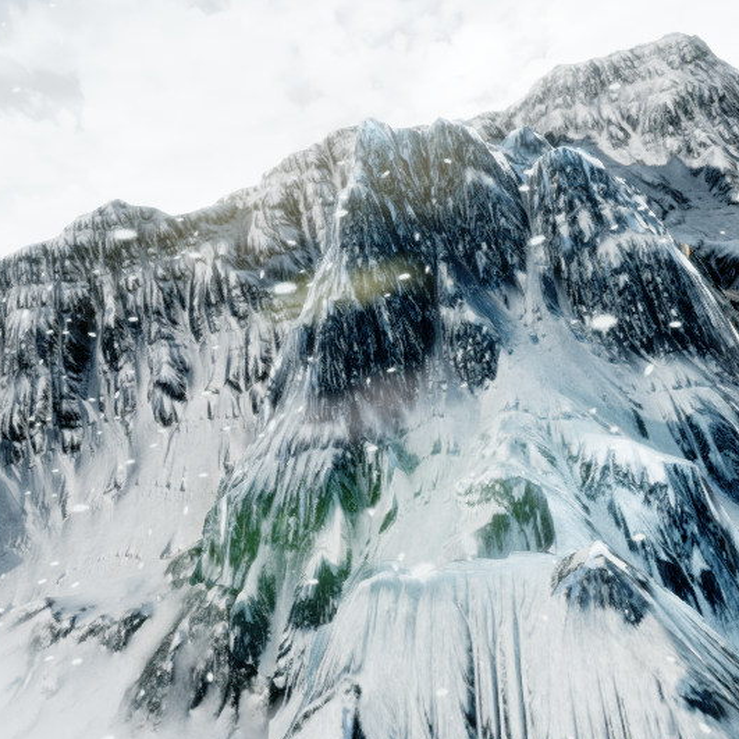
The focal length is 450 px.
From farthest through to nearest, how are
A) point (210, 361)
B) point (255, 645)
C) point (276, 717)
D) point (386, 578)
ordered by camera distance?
point (210, 361) → point (255, 645) → point (276, 717) → point (386, 578)

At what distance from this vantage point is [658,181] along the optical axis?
810cm

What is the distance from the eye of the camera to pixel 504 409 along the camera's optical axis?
4.83 metres

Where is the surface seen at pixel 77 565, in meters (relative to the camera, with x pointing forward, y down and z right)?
(5.93, 2.63, -3.96)

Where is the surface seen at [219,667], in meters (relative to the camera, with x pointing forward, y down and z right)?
(3.90, 2.54, -1.30)

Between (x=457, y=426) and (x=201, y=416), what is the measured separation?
453 centimetres

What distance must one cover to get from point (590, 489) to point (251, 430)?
5.05 metres

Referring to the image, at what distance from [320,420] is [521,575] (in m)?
3.08

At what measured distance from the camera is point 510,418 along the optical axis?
465cm

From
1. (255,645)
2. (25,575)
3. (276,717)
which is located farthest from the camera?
(25,575)

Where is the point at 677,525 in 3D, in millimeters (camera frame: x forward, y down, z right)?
(3317, 1067, 2120)

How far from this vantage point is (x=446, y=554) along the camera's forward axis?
378 centimetres

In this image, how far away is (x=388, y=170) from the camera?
291 inches

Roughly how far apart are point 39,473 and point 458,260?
7434 millimetres

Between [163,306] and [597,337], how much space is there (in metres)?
7.33

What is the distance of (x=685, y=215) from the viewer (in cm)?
775

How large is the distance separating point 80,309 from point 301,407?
5480mm

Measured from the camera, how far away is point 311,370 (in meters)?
5.68

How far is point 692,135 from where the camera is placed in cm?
837

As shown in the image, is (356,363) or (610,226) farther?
(610,226)

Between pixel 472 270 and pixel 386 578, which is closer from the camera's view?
pixel 386 578

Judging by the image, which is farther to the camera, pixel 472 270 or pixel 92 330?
pixel 92 330

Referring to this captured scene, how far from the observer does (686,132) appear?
8.43m
